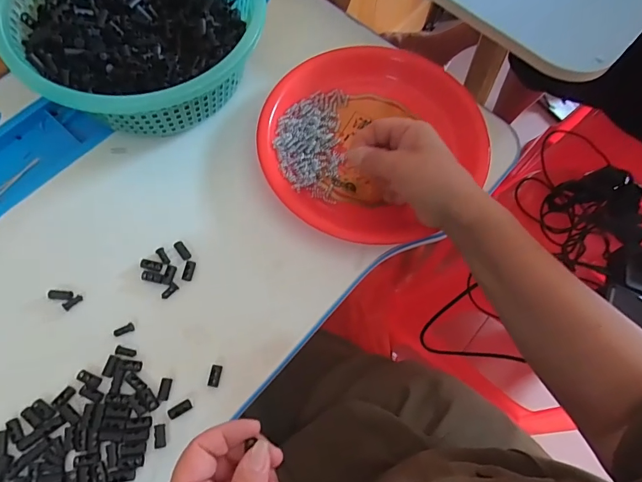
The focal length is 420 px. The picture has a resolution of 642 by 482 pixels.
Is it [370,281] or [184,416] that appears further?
[370,281]

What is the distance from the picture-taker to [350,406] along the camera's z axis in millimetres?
435

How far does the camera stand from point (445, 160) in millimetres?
342

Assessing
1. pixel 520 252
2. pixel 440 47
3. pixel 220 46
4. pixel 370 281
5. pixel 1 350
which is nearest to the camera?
pixel 520 252

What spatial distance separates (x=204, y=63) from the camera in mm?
402

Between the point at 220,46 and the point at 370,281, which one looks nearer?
the point at 220,46

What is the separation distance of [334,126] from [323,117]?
16 mm

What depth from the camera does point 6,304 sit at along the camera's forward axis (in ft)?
1.215

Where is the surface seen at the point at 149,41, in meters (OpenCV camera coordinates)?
(-0.176, -0.204, 0.427)

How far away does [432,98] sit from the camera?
1.494 ft

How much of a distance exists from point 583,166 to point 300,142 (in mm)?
538

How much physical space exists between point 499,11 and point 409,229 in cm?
64.3

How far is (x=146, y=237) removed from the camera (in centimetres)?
39.9

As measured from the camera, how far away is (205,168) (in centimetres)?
43.7

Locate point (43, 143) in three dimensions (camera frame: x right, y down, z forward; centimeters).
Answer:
(-30.4, -10.6, 45.7)

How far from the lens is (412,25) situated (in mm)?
1562

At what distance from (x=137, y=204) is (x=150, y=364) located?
6.13 inches

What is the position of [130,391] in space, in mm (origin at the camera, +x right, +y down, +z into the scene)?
(-160, 125, 348)

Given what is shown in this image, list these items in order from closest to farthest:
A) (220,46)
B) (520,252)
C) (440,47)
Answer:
1. (520,252)
2. (220,46)
3. (440,47)

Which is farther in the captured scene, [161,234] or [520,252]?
[161,234]

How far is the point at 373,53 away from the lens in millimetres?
444

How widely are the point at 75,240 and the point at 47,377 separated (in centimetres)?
12.3

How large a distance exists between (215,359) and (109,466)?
11.0 cm
